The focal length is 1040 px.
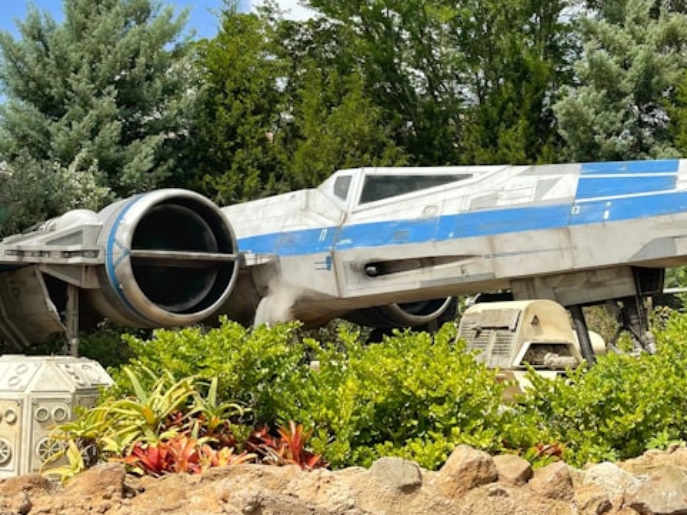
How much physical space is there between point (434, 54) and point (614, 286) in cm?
1778

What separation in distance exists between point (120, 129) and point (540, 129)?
32.5ft

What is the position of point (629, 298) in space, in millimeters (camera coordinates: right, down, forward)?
(2426, 352, 8748)

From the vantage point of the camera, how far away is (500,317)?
33.7 feet

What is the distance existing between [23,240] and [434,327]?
5.84m

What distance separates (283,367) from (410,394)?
0.78 meters

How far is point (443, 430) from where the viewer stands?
5.20 meters

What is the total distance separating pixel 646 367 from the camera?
19.0 feet

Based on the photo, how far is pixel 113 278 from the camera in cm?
1021

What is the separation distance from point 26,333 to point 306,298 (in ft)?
10.4

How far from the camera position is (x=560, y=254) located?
8.74m

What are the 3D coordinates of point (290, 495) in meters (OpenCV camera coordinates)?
(-0.19, 0.86, 3.83)

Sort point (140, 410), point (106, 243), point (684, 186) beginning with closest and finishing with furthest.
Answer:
point (140, 410)
point (684, 186)
point (106, 243)

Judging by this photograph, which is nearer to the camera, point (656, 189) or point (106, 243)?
point (656, 189)

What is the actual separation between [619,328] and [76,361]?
16.8 feet

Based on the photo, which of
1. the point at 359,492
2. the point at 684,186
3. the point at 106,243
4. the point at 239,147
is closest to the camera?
the point at 359,492

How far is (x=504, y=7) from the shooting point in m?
23.8

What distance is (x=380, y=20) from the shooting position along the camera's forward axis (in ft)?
83.0

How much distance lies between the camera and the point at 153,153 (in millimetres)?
22219

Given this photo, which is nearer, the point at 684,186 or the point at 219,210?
the point at 684,186

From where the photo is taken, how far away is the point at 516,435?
17.0ft

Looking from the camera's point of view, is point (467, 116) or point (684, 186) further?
point (467, 116)

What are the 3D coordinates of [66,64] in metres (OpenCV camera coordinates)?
(-6.08, -4.24, 22.97)
